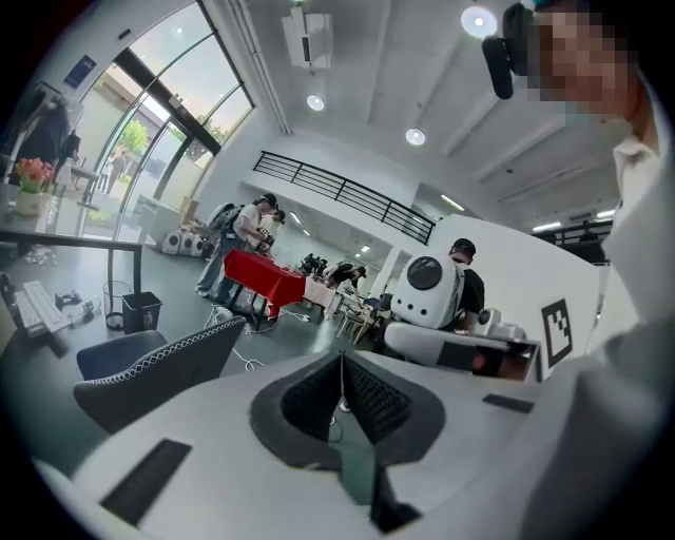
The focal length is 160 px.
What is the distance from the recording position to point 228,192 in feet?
13.186

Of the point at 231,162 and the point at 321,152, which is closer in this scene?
the point at 231,162

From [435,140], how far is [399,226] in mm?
3329

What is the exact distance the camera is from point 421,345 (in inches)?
4.37

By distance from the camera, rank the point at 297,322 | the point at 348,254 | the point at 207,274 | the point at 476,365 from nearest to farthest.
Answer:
1. the point at 476,365
2. the point at 207,274
3. the point at 297,322
4. the point at 348,254

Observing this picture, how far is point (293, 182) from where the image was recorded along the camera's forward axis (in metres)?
4.486

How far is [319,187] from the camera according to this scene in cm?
447.7

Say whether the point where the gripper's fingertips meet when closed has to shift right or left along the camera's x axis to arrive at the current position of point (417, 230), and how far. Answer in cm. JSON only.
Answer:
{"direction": "right", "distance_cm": 240.2}

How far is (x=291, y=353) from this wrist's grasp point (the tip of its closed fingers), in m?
1.762

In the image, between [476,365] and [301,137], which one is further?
[301,137]

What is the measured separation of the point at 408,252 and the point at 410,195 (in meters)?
1.890

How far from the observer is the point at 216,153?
314.5 cm

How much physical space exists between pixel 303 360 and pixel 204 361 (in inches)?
13.42

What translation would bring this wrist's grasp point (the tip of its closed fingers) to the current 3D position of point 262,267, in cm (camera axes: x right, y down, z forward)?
(-79.7, -8.7, 140.9)

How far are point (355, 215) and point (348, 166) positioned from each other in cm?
173.7

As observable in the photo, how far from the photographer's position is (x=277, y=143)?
14.812 feet

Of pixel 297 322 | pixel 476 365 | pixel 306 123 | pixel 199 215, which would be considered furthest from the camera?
pixel 306 123

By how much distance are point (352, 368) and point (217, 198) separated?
554.7cm

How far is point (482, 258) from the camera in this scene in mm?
2400

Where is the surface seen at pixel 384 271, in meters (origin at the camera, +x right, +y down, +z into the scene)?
(1.261, 0.026, 4.443)

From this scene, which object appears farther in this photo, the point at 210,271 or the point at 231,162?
the point at 231,162

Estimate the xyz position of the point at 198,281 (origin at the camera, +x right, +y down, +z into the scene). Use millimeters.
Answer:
(-1797, 133, 1637)

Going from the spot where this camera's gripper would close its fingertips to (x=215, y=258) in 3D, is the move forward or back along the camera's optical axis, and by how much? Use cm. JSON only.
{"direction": "forward", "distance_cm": 158.9}

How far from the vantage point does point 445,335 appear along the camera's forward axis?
105mm

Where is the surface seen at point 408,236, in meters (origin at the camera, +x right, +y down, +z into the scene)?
(2.051, -1.017, 4.505)

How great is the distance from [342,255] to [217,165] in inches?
233.90

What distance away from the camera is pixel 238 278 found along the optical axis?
1.531 meters
